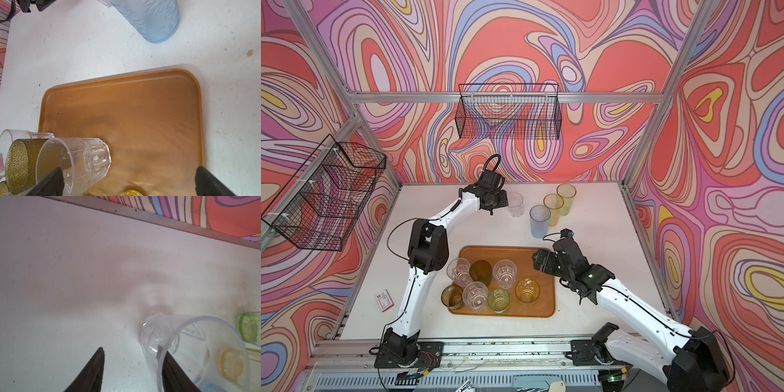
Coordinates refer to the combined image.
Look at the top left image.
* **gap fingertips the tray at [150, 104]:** 14cm
